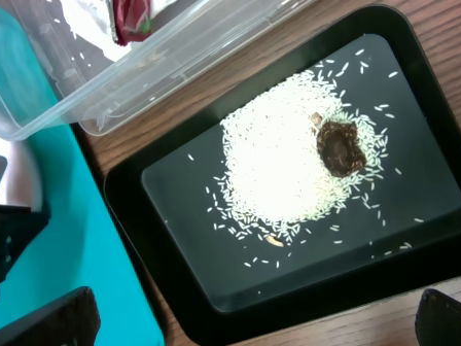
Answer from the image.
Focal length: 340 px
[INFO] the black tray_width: 28 cm
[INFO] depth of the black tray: 33 cm
